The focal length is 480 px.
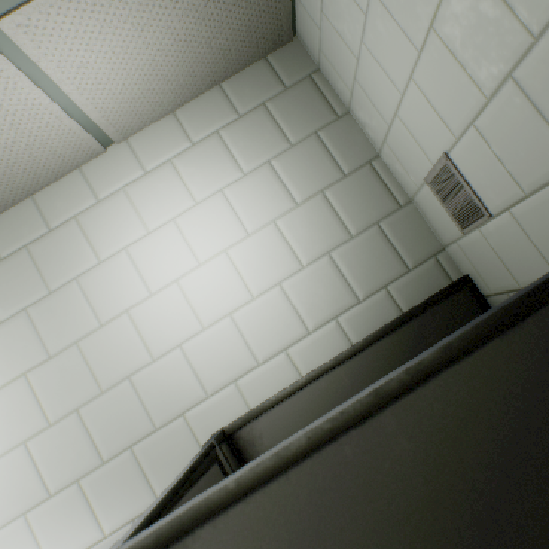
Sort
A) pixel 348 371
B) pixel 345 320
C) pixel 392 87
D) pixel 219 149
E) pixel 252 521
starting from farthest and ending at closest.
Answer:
pixel 219 149 → pixel 345 320 → pixel 348 371 → pixel 392 87 → pixel 252 521

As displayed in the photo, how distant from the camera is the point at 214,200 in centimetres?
211

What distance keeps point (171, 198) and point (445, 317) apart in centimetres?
127

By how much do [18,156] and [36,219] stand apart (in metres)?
0.36

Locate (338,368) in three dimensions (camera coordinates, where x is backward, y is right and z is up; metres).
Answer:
(-1.89, 0.25, -0.37)

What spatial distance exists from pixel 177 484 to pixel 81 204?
54.8 inches

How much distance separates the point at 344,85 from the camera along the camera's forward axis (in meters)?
1.99

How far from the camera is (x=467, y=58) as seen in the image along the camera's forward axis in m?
1.14

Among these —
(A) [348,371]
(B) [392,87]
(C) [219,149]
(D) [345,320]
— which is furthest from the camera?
(C) [219,149]

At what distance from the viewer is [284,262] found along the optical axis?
6.75ft

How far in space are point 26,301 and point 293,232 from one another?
47.7 inches

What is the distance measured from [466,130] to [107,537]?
2.01 meters

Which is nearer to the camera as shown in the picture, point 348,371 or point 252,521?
point 252,521

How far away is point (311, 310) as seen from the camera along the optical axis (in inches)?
79.8

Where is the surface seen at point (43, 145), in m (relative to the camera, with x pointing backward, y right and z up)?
(-1.90, -0.92, 0.52)

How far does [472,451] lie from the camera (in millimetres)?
797

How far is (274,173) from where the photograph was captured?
2.11 m

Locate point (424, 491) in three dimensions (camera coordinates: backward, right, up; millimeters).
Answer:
(-795, 247, -355)

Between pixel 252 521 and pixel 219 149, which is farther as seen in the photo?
pixel 219 149

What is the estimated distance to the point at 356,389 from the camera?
1877mm

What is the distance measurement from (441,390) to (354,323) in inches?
47.1

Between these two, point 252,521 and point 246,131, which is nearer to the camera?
point 252,521

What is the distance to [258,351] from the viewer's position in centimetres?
202
